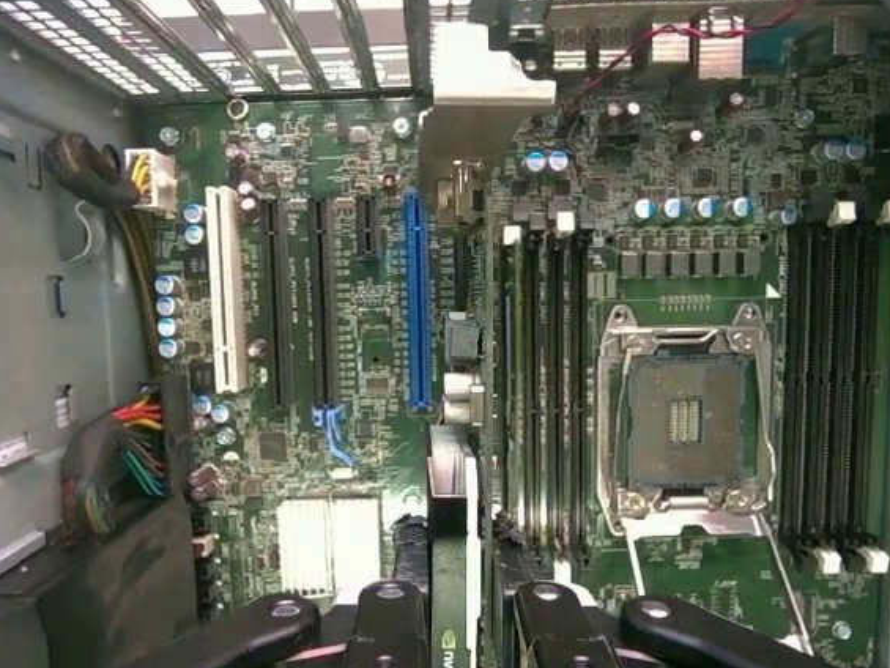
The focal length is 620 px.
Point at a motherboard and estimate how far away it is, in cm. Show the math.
Location: (662, 296)
Edges: (190, 377), (887, 353)
Apparent size = sqrt((887 - 190)^2 + (377 - 353)^2) = 697 px
Real size: about 30.5 cm
Depth = focal length * real size / apparent size = 620 * 30.5 / 697 = 27.1 cm
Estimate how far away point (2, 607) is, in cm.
16.0
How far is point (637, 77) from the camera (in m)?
0.251
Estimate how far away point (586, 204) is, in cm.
26.6
